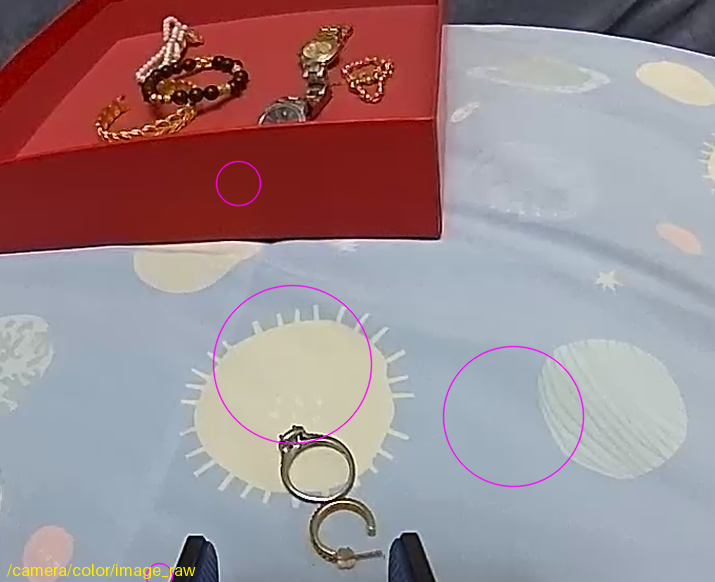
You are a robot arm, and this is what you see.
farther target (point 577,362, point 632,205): Point 632,205
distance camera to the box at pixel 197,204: 0.23 metres
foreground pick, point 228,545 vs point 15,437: Point 228,545
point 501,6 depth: 0.72 metres
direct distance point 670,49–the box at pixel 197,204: 0.29 metres
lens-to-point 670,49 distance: 0.34 metres
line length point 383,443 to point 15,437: 0.12 metres
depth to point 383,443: 0.18 metres
